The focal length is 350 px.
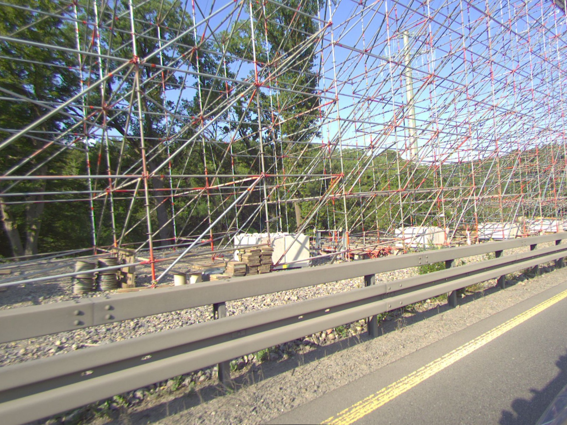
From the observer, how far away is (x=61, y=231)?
26.8 meters

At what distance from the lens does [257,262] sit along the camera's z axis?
758cm

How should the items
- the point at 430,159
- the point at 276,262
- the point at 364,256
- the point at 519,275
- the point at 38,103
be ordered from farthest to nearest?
the point at 430,159 > the point at 364,256 > the point at 276,262 > the point at 519,275 > the point at 38,103

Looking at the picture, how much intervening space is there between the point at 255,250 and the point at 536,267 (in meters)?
6.22

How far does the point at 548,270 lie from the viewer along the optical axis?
8192mm

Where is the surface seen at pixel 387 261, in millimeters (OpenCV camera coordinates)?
(3195, 1435, 10688)

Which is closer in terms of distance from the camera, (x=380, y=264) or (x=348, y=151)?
(x=380, y=264)

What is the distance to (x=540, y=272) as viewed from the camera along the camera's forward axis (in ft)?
25.3

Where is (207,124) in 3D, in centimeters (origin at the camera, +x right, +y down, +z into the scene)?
(-151, -171, 710)

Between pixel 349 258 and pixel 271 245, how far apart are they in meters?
3.47

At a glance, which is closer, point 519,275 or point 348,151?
point 519,275

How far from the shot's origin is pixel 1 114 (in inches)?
838

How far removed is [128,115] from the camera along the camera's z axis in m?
7.29

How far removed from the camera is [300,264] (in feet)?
31.6

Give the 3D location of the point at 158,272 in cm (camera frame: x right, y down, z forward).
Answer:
(-332, 154, 952)

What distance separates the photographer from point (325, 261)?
10860mm

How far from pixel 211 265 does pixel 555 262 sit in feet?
30.4

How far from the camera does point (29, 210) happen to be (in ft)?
72.4

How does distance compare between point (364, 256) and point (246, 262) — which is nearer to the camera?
point (246, 262)

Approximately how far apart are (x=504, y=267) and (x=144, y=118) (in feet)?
22.3

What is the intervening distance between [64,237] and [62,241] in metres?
5.12

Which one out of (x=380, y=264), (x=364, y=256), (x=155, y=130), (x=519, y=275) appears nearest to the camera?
(x=519, y=275)

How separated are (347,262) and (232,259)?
333 cm
